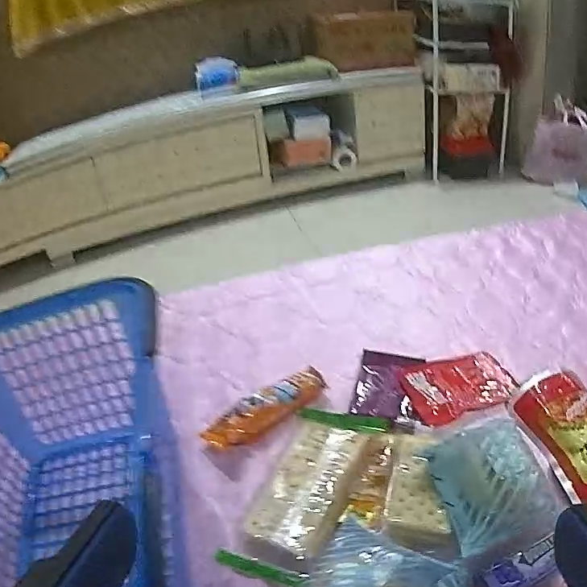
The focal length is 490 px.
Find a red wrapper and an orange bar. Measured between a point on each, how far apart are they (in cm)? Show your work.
Red wrapper: pixel (456, 383), depth ≈ 39.2 cm
Orange bar: pixel (267, 415), depth ≈ 36.6 cm
Gap across the image ≈ 15.0 cm
Depth gap = 39.2 − 36.6 = 2.6 cm
Straight-line distance = √(gap across the image² + depth gap²) = √(15.0² + 2.6²) = 15.2 cm
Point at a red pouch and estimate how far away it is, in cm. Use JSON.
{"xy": [585, 448], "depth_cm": 31.4}
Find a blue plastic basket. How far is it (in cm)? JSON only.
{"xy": [46, 431], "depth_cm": 35.1}
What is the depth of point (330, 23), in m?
1.358
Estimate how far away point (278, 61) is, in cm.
155.1
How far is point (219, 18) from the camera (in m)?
1.445
